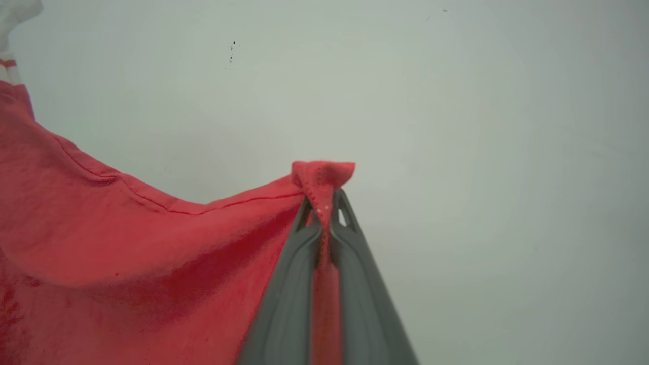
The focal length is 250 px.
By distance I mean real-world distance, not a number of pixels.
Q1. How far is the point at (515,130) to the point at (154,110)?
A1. 0.722 metres.

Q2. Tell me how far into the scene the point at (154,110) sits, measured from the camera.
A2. 0.538 metres.

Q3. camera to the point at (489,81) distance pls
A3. 0.424 metres.

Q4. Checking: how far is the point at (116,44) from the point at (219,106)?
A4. 0.272 metres.

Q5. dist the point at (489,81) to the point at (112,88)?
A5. 0.778 metres.

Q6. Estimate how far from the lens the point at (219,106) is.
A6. 0.538 metres.

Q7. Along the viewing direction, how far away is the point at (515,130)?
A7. 0.423 metres.

